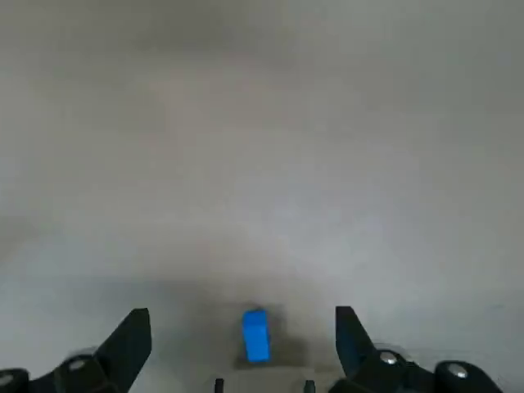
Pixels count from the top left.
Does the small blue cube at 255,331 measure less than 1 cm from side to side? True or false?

False

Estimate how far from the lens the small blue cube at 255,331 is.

26.1 cm

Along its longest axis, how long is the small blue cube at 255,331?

4.2 cm

